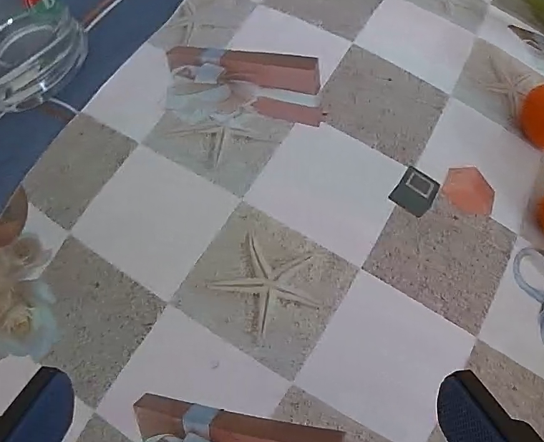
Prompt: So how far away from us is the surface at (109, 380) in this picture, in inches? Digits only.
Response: 7.1

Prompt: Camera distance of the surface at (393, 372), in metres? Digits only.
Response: 0.182

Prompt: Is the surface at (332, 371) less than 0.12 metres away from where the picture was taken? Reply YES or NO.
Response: NO

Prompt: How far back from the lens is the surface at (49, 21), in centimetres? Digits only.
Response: 21.1

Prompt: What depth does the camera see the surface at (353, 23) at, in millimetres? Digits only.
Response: 258

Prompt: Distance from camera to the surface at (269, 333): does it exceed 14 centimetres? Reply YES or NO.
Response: YES

